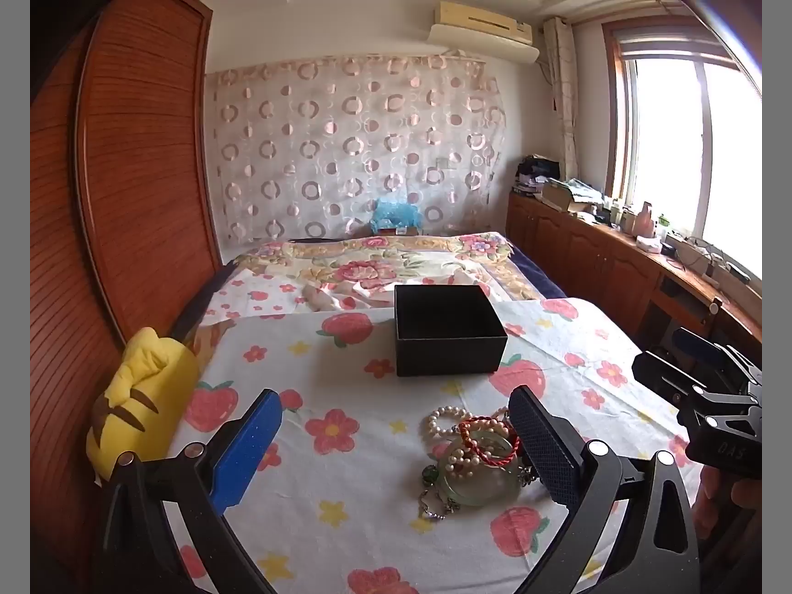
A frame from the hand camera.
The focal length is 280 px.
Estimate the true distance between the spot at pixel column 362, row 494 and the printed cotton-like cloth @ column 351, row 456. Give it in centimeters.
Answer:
~4.1 cm.
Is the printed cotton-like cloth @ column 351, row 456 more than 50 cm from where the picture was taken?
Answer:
No.
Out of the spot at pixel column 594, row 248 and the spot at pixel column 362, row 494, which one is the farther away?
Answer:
The spot at pixel column 594, row 248.
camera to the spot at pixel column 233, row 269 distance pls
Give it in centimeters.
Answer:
~110.7 cm.
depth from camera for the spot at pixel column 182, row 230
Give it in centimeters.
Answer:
~83.8 cm.
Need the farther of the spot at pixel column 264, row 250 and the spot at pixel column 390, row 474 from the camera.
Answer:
The spot at pixel column 264, row 250.
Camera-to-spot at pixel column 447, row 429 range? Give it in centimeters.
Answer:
~26.3 cm.
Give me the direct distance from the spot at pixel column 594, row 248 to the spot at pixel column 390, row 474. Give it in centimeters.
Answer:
~164.6 cm.
